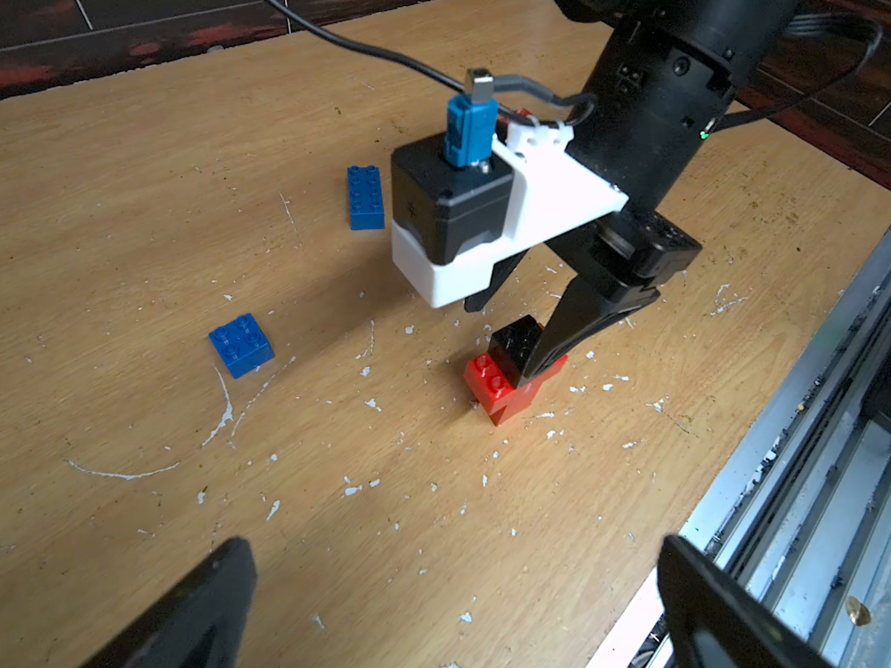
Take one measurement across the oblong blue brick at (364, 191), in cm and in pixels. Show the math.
Actual span ≈ 6.5 cm
Opposite edges: (363, 166), (368, 230)
Apparent span = √((368 − 363)² + (230 − 166)²) = 64 px
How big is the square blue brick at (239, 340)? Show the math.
Actual span ≈ 3.8 cm
Opposite edges: (229, 322), (256, 369)
Apparent span = √((256 − 229)² + (369 − 322)²) = 54 px
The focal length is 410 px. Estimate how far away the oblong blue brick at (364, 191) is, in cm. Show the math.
Depth = focal length × actual span ÷ apparent span = 410 × 6.5 ÷ 64 = 41.6 cm
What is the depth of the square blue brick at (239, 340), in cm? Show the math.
Depth = focal length × actual span ÷ apparent span = 410 × 3.8 ÷ 54 = 28.9 cm
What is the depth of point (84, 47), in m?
0.45
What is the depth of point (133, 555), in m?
0.24
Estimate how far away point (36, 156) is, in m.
0.39
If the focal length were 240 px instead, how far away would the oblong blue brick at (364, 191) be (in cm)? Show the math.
Depth = focal length × actual span ÷ apparent span = 240 × 6.5 ÷ 64 = 24.4 cm
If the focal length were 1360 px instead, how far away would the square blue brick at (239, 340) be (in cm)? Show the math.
Depth = focal length × actual span ÷ apparent span = 1360 × 3.8 ÷ 54 = 95.7 cm
